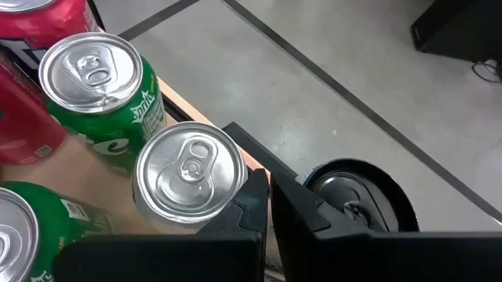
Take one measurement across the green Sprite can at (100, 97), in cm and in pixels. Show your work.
True span ≈ 5.9 cm
Edge pixels: (70, 132), (138, 55)
Span in pixels = √((138 - 70)² + (132 - 55)²) = 103 px
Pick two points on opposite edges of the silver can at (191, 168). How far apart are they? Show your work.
True span ≈ 5.9 cm
Edge pixels: (144, 216), (226, 134)
Span in pixels = √((226 - 144)² + (216 - 134)²) = 116 px
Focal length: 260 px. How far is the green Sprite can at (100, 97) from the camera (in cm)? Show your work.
Distance from the camera = focal length · true span / span in pixels = 260 · 5.9 / 103 = 14.9 cm
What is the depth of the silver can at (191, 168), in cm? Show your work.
Distance from the camera = focal length · true span / span in pixels = 260 · 5.9 / 116 = 13.2 cm
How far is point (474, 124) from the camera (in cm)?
168.6
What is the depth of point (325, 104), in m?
1.53
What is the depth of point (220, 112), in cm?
138.8
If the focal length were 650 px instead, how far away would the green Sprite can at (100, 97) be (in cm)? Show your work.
Distance from the camera = focal length · true span / span in pixels = 650 · 5.9 / 103 = 37.2 cm
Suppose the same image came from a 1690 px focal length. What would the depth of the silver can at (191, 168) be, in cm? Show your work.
Distance from the camera = focal length · true span / span in pixels = 1690 · 5.9 / 116 = 86.0 cm
